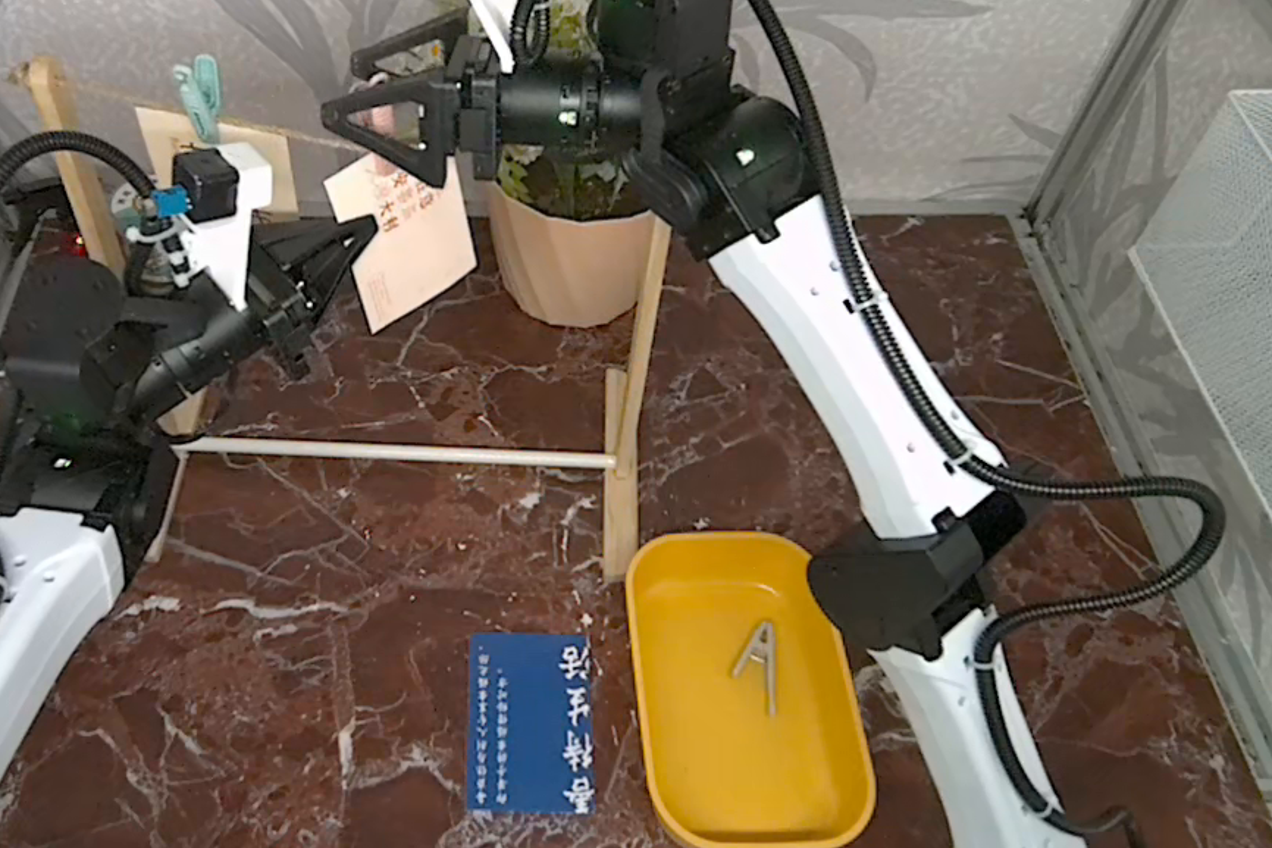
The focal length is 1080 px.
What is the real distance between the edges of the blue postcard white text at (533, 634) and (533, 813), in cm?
14.0
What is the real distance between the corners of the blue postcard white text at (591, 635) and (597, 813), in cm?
13.6
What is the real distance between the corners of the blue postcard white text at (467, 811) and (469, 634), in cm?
13.6
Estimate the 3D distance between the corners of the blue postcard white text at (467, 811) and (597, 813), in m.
0.099
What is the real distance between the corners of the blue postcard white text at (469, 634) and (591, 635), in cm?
10.2
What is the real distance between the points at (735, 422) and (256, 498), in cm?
46.3
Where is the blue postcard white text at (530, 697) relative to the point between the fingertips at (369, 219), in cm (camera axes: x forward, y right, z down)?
19.0, 11.2, 37.3
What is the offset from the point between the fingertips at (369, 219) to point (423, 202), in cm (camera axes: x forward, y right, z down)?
2.1, 3.4, -1.3
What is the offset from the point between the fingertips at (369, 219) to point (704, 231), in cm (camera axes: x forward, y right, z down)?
-10.9, 19.1, 1.5
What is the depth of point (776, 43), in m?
0.588
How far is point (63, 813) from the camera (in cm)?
82.7
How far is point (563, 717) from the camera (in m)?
0.871
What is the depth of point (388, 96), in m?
0.594
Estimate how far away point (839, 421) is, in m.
0.578
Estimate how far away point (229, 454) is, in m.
1.028
